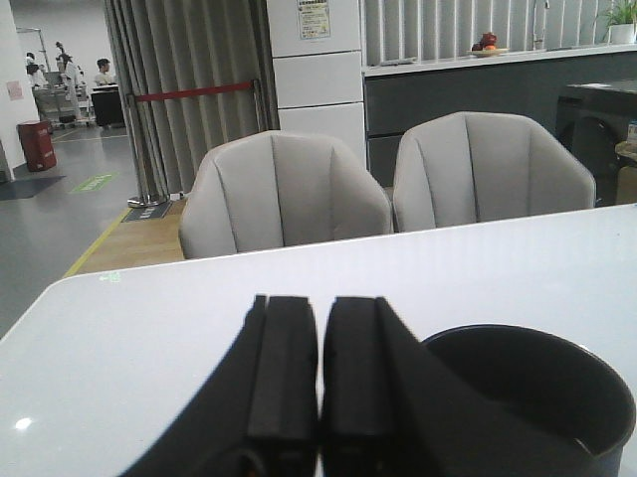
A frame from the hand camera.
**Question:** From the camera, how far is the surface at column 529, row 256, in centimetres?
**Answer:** 81

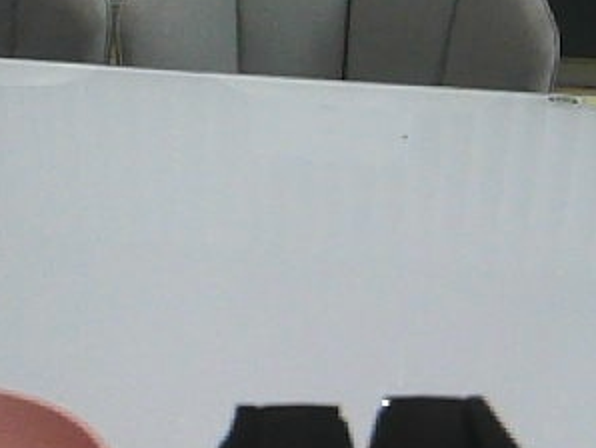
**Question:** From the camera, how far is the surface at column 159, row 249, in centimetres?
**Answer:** 57

